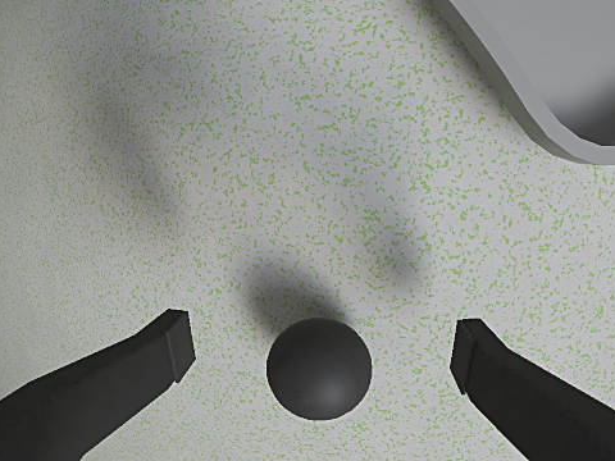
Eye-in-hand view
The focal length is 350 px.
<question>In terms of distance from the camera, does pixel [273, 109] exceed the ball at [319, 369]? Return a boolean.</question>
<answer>True</answer>
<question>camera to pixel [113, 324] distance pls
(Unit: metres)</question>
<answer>It's about 0.256 m away.</answer>
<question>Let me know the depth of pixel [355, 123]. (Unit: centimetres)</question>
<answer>Close to 15.6 cm.</answer>
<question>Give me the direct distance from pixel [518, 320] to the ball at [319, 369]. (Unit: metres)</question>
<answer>Approximately 0.099 m.</answer>
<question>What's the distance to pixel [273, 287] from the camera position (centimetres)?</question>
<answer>Approximately 19.0 cm.</answer>
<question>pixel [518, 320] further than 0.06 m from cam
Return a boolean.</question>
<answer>True</answer>
